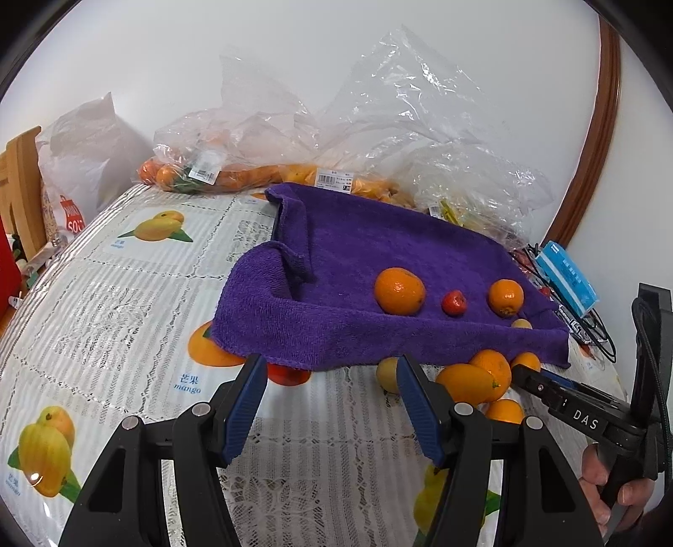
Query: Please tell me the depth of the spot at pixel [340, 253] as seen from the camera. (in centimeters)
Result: Its depth is about 26.1 centimeters.
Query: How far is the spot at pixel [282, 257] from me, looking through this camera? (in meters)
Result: Around 0.185 meters.
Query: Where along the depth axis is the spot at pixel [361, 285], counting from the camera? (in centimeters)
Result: The camera is 22.9 centimeters from the spot at pixel [361, 285].
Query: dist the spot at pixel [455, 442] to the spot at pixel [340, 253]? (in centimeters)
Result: They're about 21.9 centimeters apart.
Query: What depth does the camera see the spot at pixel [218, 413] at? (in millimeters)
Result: Depth: 71 millimeters.
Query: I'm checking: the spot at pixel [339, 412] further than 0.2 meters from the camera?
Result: no
